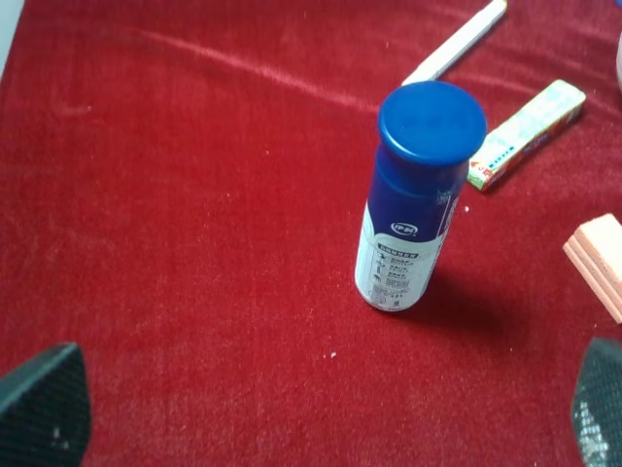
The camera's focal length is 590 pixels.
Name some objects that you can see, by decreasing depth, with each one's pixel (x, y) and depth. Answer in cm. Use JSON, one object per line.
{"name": "white stick", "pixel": [435, 64], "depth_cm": 52.6}
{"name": "colorful rectangular box", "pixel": [556, 106], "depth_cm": 48.5}
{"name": "light wooden block", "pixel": [595, 249], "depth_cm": 40.4}

